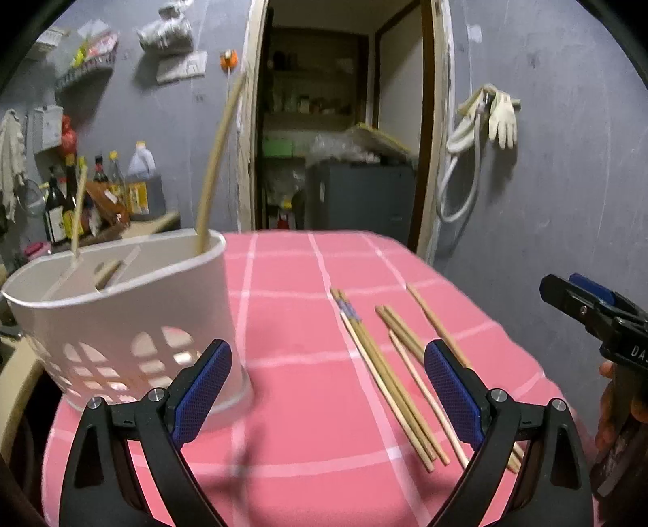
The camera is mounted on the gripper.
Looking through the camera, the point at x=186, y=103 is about 21.6 in away.
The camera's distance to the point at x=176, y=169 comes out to 25.1 in.
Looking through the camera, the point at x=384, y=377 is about 7.8 in away.
